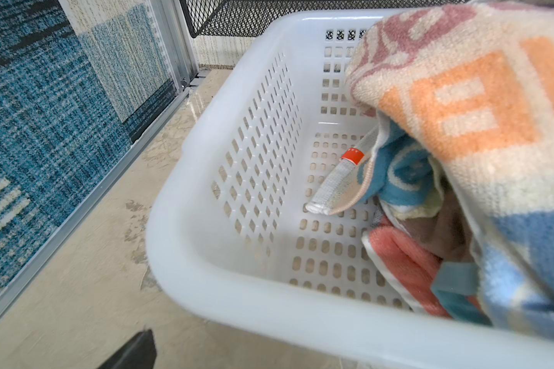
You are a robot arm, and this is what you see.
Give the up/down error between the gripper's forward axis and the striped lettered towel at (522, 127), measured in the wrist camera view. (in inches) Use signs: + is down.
-2.5
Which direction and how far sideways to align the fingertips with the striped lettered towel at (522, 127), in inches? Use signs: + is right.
+3.0
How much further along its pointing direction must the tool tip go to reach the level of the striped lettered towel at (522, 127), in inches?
0.6
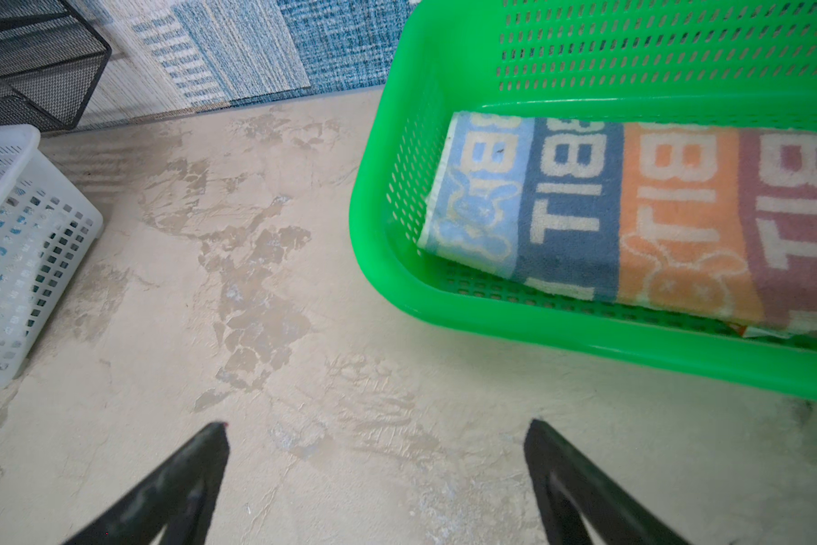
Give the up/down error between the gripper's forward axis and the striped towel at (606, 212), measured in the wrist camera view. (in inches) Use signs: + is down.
-1.0
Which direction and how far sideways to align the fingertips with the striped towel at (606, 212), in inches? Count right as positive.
+6.3
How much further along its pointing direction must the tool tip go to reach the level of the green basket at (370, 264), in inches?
3.2
